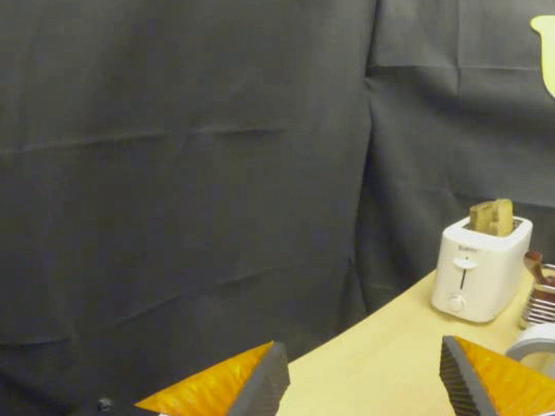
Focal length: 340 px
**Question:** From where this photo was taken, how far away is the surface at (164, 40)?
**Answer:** Around 559 millimetres

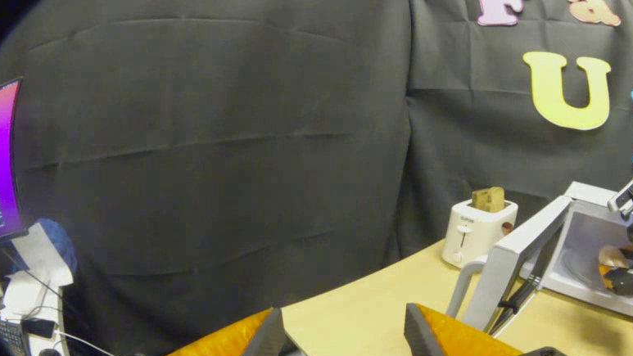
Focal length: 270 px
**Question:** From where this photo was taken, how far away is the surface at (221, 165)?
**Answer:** Around 704 millimetres

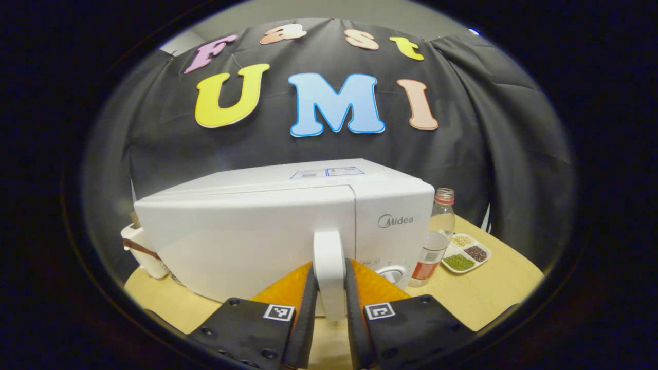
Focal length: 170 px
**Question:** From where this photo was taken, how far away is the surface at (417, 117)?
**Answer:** Around 571 millimetres

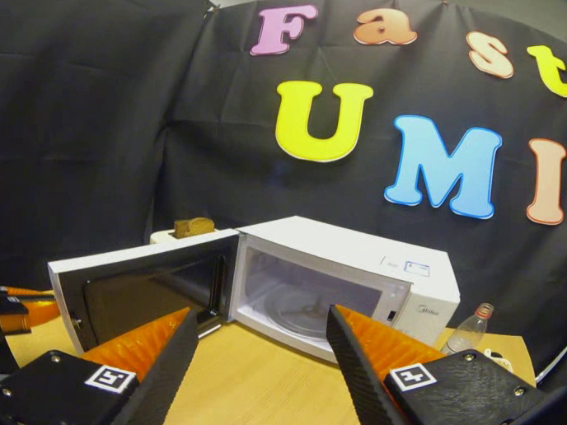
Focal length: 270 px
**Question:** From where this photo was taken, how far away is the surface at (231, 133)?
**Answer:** Around 995 millimetres

